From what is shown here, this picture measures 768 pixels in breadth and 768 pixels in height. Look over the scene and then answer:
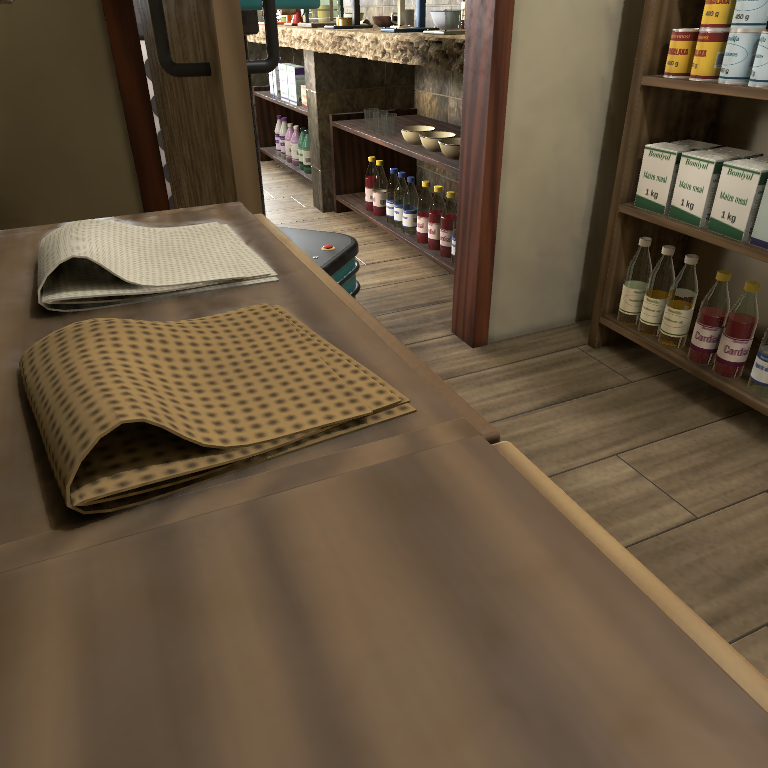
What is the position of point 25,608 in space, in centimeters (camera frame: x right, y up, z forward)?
(-11.4, -7.1, 20.3)

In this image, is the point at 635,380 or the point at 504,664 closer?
the point at 504,664

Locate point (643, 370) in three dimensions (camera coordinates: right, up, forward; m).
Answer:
(0.809, 0.042, 1.995)

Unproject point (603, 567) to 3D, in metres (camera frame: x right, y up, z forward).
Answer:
(0.074, -0.062, 0.215)

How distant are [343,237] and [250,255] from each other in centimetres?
188.6

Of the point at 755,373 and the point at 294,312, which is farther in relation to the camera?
the point at 755,373

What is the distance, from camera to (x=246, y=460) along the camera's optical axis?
0.265m

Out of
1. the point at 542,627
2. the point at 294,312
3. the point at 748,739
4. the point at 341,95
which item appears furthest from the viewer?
the point at 341,95

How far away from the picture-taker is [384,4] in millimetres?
3562

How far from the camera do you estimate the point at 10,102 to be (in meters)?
1.317

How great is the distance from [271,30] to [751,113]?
64.30 inches

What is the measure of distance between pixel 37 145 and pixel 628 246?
1.614 meters

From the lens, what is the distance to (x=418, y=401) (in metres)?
0.307

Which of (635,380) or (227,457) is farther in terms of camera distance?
(635,380)

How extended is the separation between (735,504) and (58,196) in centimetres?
167.9

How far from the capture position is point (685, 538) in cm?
136.6

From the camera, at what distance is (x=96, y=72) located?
4.447ft

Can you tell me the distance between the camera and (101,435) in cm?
22.9

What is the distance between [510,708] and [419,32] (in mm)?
2719

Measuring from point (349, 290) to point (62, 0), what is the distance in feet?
3.977

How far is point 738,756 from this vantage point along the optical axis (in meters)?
0.161

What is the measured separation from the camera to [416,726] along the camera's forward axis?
0.168 meters

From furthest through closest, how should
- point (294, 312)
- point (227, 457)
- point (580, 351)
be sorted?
point (580, 351) → point (294, 312) → point (227, 457)
